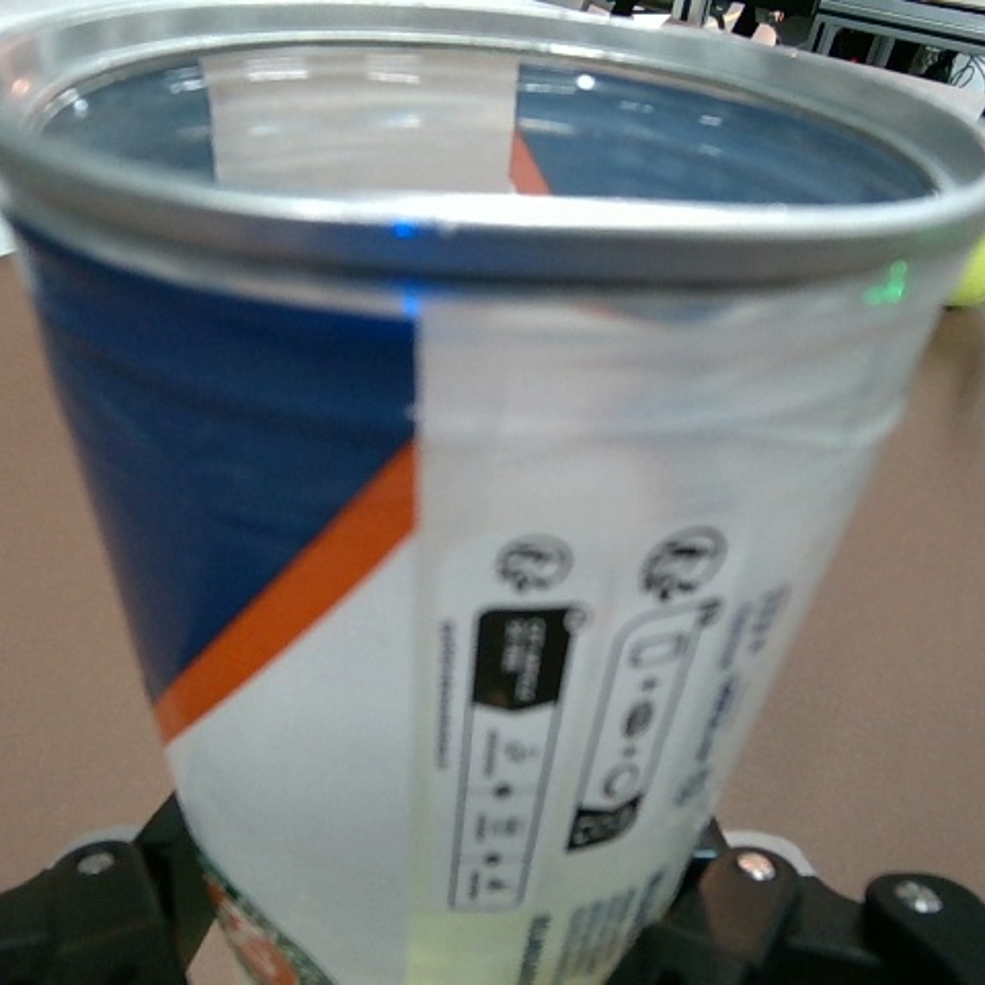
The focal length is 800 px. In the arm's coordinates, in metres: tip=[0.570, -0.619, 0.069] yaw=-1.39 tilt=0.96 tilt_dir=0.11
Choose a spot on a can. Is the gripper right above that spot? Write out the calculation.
Can: pixel (470, 511)
Spot straight below the gripper: (434, 937)
Error right in the picture ~ -0.001 m
Error up in the picture ~ -0.037 m, after correcting for the viewing angle (in raw pixels, the point is above the landing spot)
Picture right, in the arm's axes = (cos(yaw), sin(yaw)) = (cos(-1.39), sin(-1.39)) = (0.180, -0.984)
Picture up, in the arm's axes = (-sin(yaw), cos(yaw)) = (0.984, 0.180)
Move = error right * picture right + error up * picture up = -0.001 * (0.180, -0.984) + (-0.037) * (0.984, 0.180) = (-0.037, -0.006) m
Goal = tip + move = (0.570, -0.619) + (-0.037, -0.006) = (0.533, -0.625) m
Length of the move = sqrt((-0.037)**2 + (-0.006)**2) = 0.037 m
Lined up (within 0.02 m)? 0.037 >= 0.02, so no
